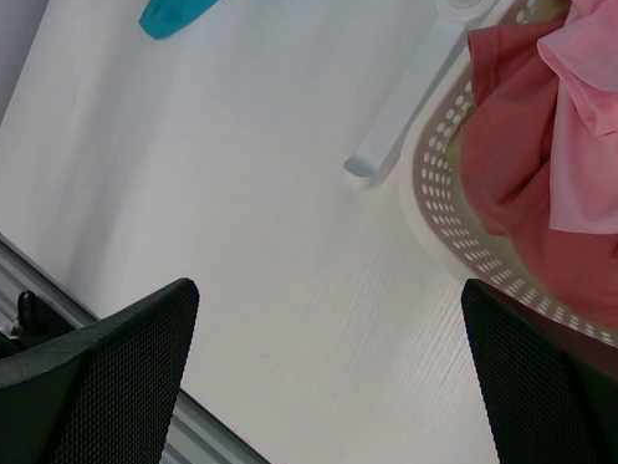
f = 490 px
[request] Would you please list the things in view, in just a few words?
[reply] Basket, cloths, white table, gripper fingers, teal object
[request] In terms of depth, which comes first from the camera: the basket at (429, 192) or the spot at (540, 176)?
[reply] spot at (540, 176)
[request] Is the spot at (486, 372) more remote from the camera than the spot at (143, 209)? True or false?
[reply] False
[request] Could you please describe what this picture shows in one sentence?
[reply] Two dark gripper fingers reach over a white surface, with a white perforated basket holding red and pink fabric on the right and part of a teal object near the top.
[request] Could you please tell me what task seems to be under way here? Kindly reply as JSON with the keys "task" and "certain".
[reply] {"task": "possibly handling or sorting cloth items", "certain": false}
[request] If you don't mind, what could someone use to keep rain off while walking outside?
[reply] An umbrella or a raincoat
